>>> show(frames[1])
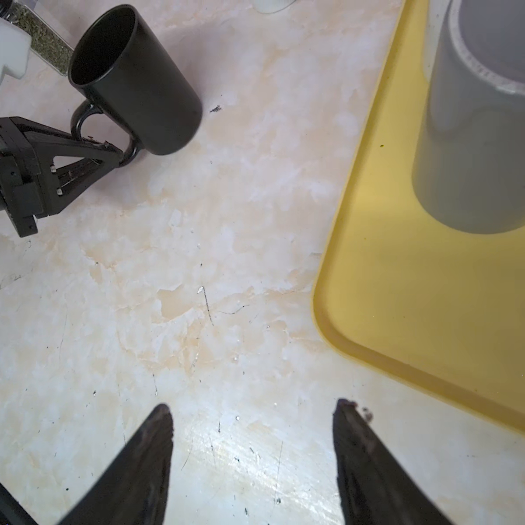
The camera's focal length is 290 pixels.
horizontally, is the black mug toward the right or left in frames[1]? Left.
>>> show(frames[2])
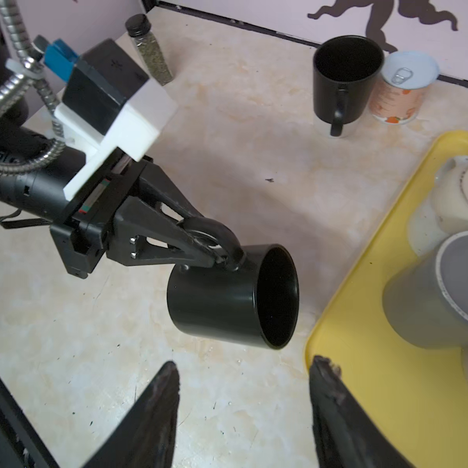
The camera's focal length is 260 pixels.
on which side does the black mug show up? Right.
